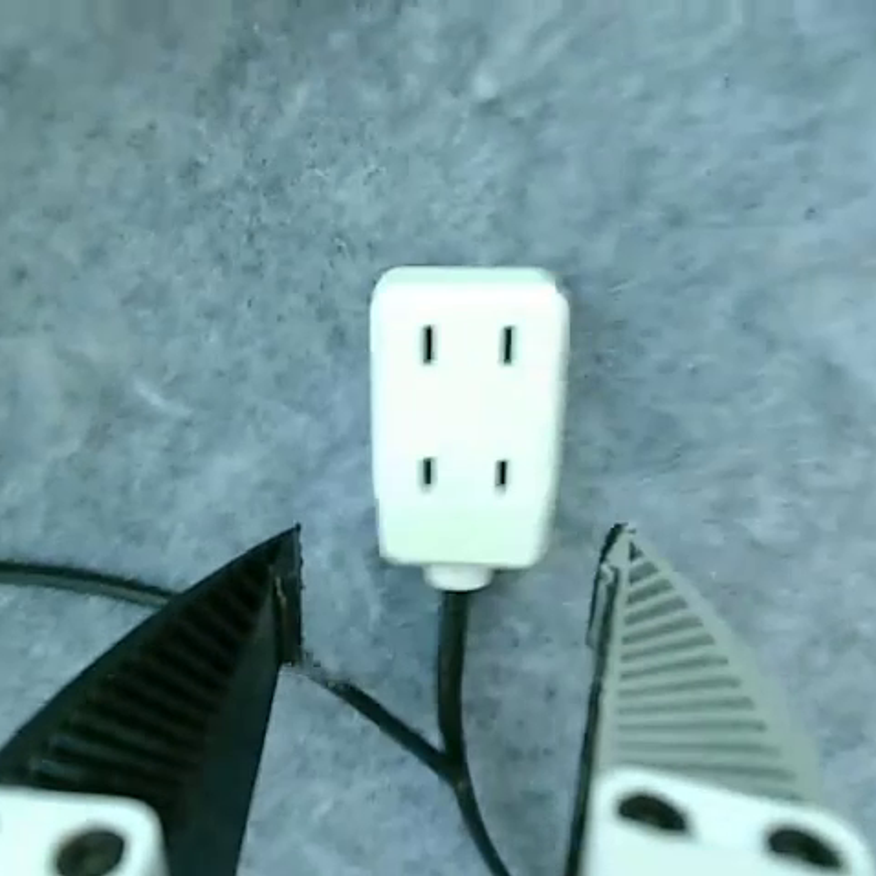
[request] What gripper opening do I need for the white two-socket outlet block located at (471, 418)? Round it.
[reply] 0.03 metres
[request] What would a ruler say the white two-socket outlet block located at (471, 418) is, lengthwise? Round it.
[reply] 0.05 metres
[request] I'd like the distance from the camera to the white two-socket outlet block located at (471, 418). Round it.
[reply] 0.13 metres
